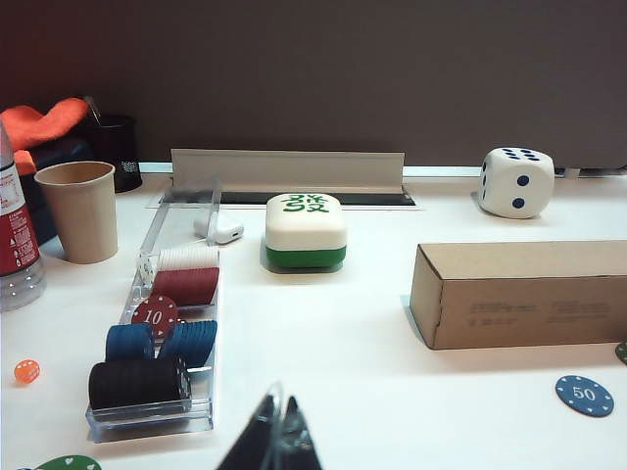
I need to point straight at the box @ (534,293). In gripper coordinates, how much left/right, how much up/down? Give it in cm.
The sideways and vertical offset from the gripper's axis to the box @ (534,293) is 17.6 cm to the right and 13.3 cm down.
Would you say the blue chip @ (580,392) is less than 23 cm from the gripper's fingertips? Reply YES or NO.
NO.
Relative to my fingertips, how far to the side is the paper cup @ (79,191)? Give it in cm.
Estimate: 23.0 cm to the left.
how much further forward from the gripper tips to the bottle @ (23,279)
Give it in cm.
Around 26.1 cm to go.
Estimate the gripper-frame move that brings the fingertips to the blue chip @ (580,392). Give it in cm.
Move 19.8 cm to the right, 18.1 cm down and 17.0 cm forward.
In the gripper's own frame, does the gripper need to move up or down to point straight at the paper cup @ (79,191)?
In the gripper's frame, pointing straight at the paper cup @ (79,191) requires the gripper to move down.
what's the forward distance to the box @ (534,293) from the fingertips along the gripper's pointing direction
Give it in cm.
Looks like 22.6 cm.
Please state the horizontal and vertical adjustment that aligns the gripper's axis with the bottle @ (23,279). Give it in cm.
In gripper coordinates, pointing the fingers straight at the bottle @ (23,279) calls for a shift of 25.8 cm to the left and 14.6 cm down.
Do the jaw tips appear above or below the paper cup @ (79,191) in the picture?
The jaw tips appear below the paper cup @ (79,191) in the picture.
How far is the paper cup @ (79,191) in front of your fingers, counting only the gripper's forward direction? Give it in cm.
33.5 cm more.
